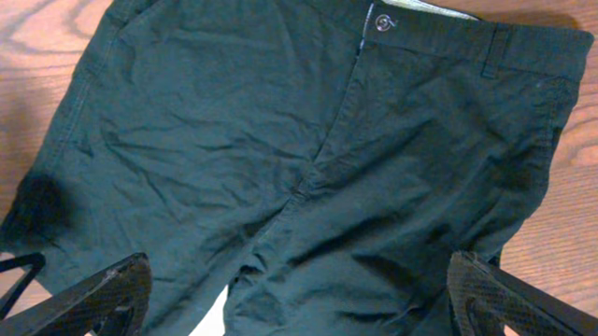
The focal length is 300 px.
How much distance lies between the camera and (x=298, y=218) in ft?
1.102

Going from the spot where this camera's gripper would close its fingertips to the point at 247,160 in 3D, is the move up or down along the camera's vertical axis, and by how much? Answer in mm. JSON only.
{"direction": "up", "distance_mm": 42}

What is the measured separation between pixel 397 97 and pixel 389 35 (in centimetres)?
6.5

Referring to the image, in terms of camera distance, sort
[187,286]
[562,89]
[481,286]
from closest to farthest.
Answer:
[481,286], [562,89], [187,286]

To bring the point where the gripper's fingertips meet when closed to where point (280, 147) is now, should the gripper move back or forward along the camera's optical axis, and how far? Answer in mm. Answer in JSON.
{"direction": "forward", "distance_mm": 239}

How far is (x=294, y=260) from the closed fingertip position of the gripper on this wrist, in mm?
252

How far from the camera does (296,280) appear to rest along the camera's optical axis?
0.333 m

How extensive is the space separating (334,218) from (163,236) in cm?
20.2

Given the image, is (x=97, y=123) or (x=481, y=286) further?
(x=97, y=123)

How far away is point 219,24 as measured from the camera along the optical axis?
33.4 centimetres

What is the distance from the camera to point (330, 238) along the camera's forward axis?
1.088 ft

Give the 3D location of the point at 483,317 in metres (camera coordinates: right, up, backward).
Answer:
(0.048, -0.039, -0.078)

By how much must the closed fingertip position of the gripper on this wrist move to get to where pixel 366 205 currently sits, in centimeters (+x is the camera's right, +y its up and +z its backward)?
(7.6, -0.7, -23.1)

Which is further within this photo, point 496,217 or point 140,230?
point 140,230

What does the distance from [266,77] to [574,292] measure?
38.6 centimetres

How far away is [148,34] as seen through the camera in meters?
0.345

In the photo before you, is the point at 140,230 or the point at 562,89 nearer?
the point at 562,89

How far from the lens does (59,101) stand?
36.5cm

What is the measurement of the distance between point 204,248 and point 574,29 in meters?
0.443

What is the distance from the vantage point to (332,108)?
0.324m

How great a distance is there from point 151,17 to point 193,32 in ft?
0.178

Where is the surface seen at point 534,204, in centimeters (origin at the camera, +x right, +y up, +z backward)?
(23.7, -3.8, -29.8)

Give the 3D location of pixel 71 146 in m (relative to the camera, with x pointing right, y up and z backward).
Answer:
(-0.275, 0.025, -0.367)

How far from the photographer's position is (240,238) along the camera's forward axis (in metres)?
0.345

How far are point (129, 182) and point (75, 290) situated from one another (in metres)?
0.325

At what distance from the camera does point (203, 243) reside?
1.155 feet

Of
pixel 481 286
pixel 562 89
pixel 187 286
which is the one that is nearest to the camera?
pixel 481 286
